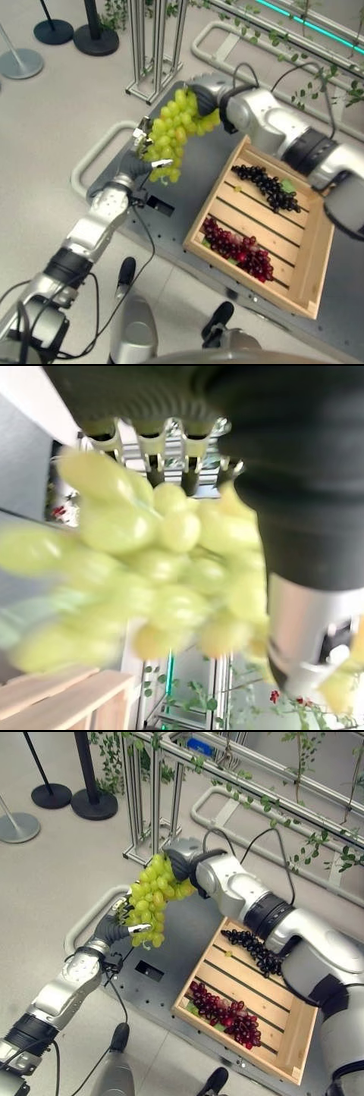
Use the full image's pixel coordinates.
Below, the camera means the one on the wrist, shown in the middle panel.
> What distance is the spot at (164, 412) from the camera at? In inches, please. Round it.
3 in.
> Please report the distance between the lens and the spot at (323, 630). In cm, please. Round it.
7 cm.
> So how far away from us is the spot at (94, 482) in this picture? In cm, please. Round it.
9 cm.
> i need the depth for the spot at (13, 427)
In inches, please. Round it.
15 in.
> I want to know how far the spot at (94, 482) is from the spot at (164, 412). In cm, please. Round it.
4 cm.
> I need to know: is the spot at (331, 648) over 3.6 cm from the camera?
Yes.
